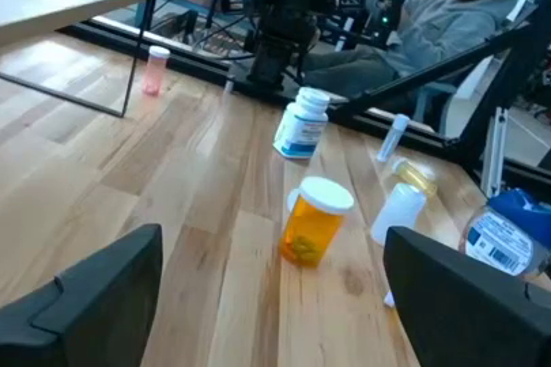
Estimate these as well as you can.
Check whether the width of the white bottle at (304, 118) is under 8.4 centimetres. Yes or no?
Yes.
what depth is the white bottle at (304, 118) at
54.1 centimetres.
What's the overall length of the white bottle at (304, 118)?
9.2 centimetres.
